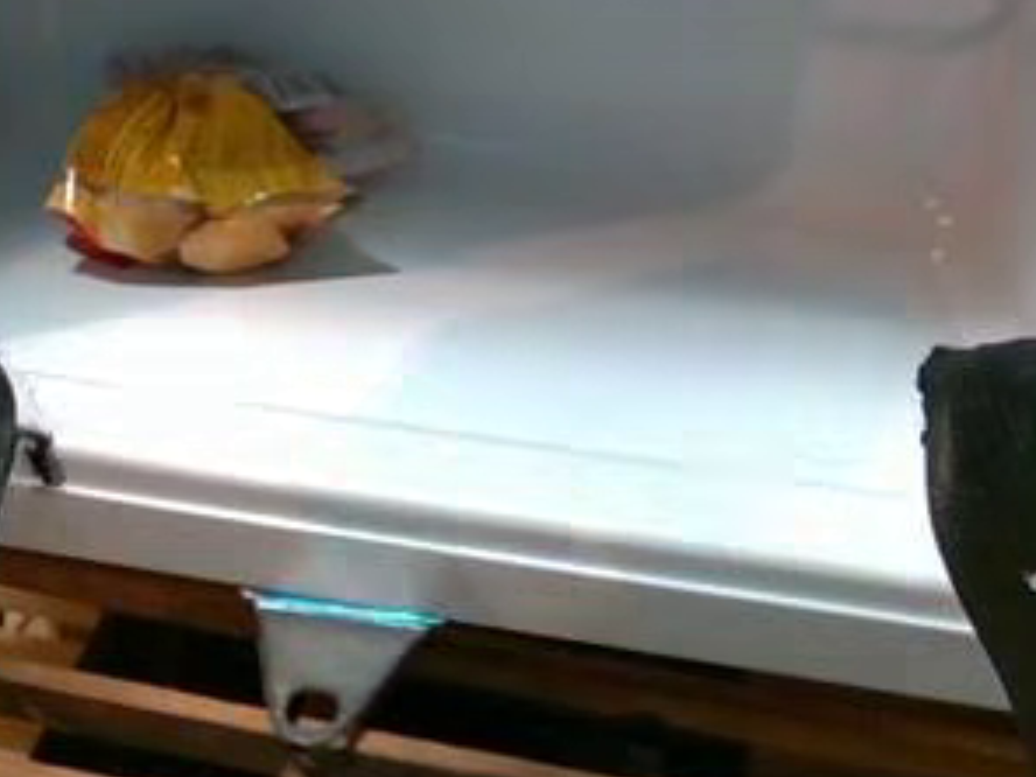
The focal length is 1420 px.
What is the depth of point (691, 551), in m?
0.335
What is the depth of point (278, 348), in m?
0.406
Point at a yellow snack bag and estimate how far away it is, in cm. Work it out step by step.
Position in the image: (180, 155)
Opposite edges: (52, 195), (293, 136)
Apparent size = √((293 - 52)² + (195 - 136)²) = 248 px
Physical size ≈ 7.7 cm
Depth = focal length · physical size / apparent size = 1420 · 7.7 / 248 = 44.1 cm
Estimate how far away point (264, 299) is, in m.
0.427
